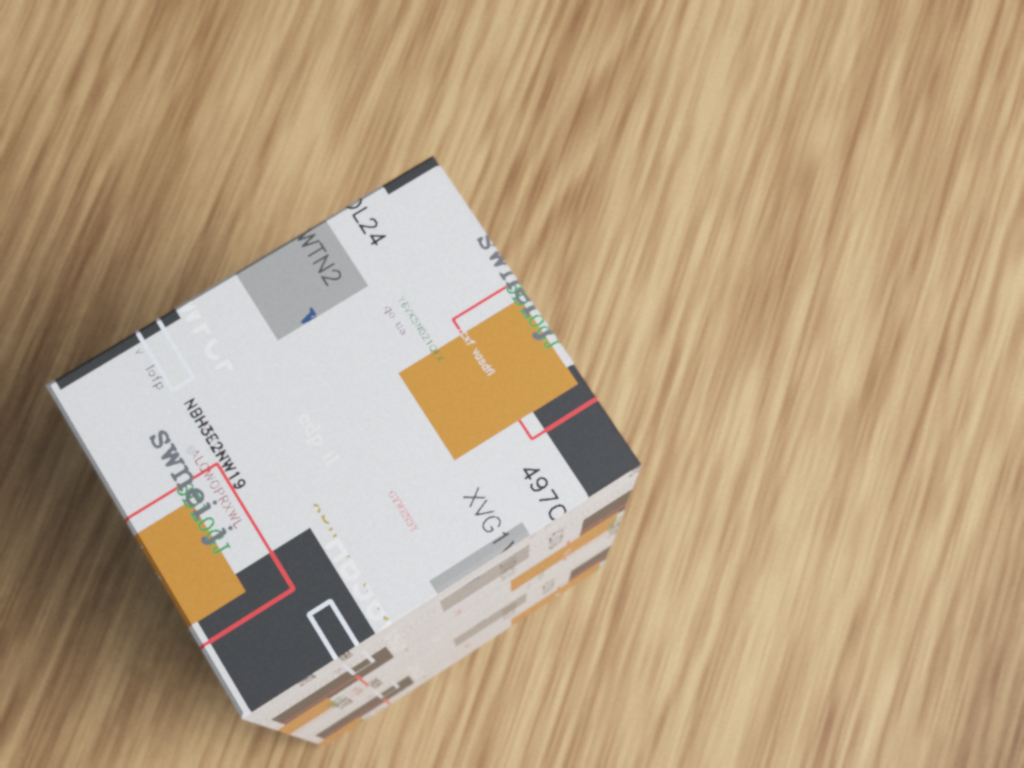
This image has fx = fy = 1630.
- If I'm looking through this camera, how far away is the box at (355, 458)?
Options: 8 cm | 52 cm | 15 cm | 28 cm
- 28 cm
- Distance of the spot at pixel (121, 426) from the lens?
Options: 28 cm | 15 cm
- 28 cm
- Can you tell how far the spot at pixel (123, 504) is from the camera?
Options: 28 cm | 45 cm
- 28 cm
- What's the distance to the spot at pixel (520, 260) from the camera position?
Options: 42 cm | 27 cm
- 42 cm
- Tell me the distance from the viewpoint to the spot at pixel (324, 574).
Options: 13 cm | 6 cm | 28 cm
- 28 cm
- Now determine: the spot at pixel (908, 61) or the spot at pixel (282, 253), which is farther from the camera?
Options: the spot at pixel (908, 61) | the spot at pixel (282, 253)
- the spot at pixel (908, 61)
